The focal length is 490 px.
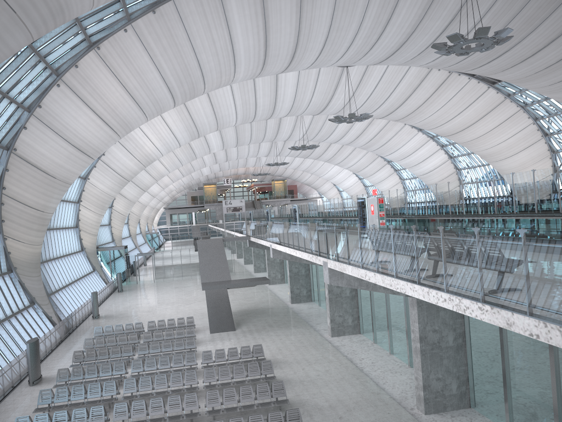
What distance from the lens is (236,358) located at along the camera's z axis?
805 inches

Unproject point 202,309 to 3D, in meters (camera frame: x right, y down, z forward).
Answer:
(-5.56, 6.97, 34.62)

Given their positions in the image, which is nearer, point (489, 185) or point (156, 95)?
point (489, 185)

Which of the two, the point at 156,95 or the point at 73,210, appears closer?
the point at 156,95

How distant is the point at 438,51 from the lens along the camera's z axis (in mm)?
26005

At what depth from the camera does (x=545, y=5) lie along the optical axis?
96.7 ft

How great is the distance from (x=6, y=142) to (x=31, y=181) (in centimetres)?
314

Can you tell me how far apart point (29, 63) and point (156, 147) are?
2531 centimetres

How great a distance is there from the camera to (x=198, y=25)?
2556 centimetres

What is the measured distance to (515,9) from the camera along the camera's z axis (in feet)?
97.3

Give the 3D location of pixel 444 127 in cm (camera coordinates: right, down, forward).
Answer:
(1810, -928, 5395)

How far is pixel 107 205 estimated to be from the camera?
47.8 m

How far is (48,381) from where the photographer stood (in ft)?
68.1

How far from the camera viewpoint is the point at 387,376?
18.6 meters

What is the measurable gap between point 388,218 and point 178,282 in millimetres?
33611

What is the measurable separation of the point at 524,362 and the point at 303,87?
37142 millimetres

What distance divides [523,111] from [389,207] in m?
32.5

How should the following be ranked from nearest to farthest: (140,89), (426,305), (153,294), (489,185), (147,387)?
(426,305) → (489,185) → (147,387) → (140,89) → (153,294)

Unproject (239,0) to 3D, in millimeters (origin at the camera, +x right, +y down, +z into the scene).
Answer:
(-2175, -10876, 25215)

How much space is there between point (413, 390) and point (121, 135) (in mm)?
22973

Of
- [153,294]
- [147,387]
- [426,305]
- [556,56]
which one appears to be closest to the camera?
[426,305]

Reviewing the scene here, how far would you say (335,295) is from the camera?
24.9 meters
